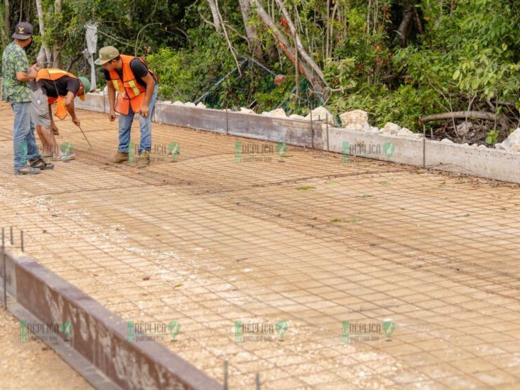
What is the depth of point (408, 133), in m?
11.430
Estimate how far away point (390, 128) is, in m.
11.672
